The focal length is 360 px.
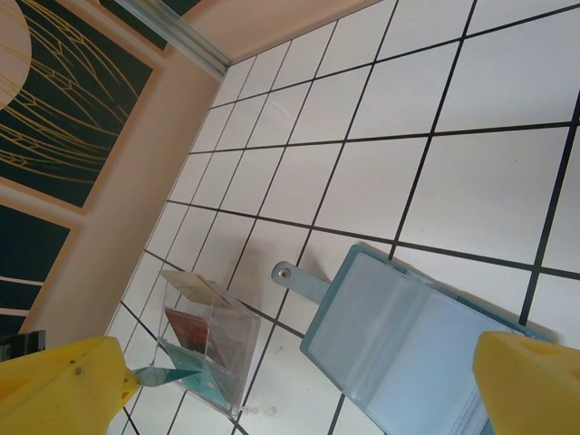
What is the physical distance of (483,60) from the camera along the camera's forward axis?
296 mm

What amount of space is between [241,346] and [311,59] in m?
0.389

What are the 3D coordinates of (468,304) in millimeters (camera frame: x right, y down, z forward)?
(114, 53, 227)

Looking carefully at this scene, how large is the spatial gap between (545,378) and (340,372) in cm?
21.9

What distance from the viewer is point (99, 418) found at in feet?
0.274

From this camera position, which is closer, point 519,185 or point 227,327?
point 519,185

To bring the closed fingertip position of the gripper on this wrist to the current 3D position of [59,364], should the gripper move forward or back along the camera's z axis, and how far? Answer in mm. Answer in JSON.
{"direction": "back", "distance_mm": 18}

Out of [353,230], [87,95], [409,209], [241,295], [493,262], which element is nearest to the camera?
[493,262]

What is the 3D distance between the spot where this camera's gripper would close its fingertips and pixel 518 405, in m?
0.050

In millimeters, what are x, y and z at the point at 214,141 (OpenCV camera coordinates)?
(-132, -140, 628)

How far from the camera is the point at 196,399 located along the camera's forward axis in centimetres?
38.6

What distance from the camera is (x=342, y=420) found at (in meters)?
0.261

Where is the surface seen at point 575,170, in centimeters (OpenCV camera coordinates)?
(17.6, -3.1, 21.7)

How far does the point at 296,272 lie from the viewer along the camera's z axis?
0.320 m

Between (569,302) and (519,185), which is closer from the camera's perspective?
(569,302)

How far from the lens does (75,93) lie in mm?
634

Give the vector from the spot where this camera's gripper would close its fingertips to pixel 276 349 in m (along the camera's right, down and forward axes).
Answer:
(-0.014, 0.085, 0.241)

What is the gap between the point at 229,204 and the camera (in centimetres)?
50.3

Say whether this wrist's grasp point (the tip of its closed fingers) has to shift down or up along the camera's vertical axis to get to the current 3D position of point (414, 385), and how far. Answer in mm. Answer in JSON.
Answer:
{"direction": "down", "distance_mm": 71}

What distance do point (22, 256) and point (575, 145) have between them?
0.755m

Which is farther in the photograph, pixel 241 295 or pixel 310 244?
pixel 241 295

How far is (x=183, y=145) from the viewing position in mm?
745

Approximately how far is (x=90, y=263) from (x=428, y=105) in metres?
0.636

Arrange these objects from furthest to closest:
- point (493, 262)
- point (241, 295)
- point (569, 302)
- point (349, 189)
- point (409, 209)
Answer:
point (241, 295)
point (349, 189)
point (409, 209)
point (493, 262)
point (569, 302)

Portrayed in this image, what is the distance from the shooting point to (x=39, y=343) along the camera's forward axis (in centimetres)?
29.2

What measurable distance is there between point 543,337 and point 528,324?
0.034 feet

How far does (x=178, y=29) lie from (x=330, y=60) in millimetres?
407
